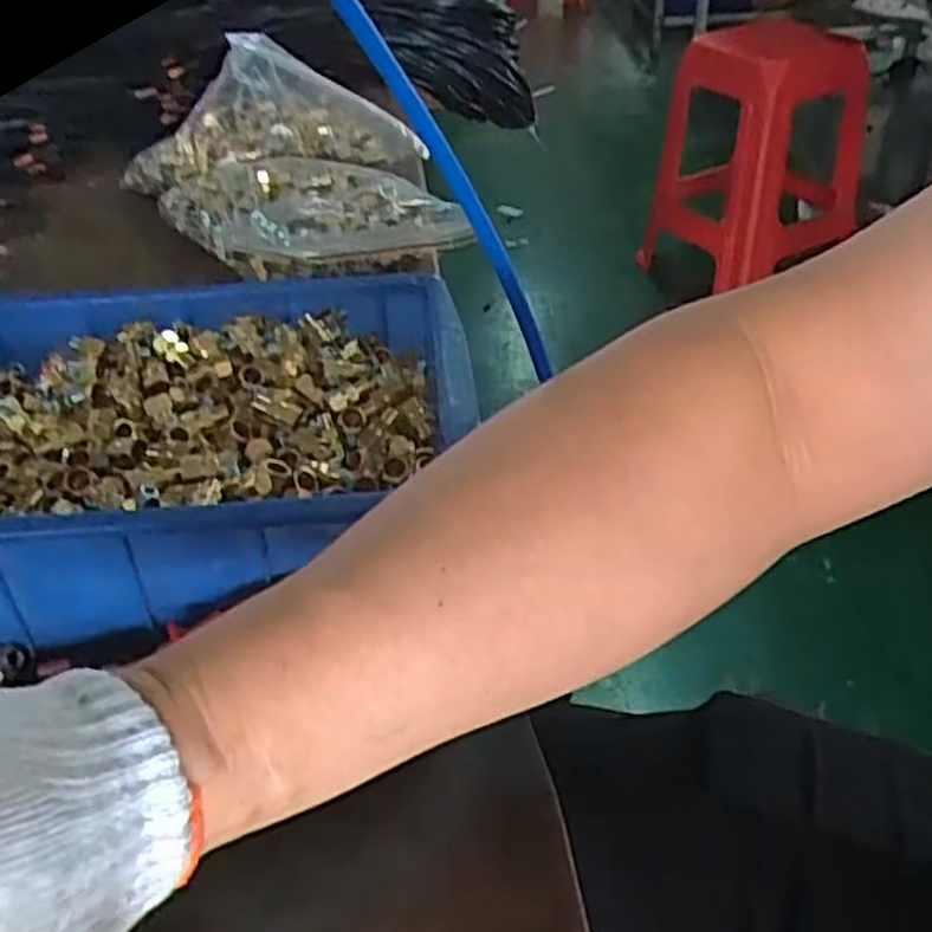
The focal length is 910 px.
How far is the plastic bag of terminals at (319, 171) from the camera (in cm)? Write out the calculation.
Endpoints: (196, 102), (437, 271)
Real span ≈ 23.4 cm
Span in pixels = √((437 - 196)² + (271 - 102)²) = 294 px
Distance from the camera = focal length × real span / span in pixels = 910 × 23.4 / 294 = 72.4 cm
